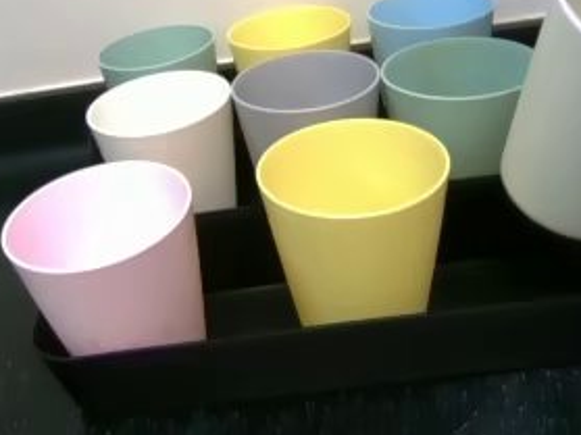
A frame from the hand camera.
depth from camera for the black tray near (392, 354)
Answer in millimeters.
about 289 mm
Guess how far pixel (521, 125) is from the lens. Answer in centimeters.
about 28.1 cm
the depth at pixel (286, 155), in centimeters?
about 30.8 cm
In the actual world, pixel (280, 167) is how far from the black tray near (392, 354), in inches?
about 3.8 in
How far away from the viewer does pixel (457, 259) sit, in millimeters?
about 365 mm
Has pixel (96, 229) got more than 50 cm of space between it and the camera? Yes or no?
no
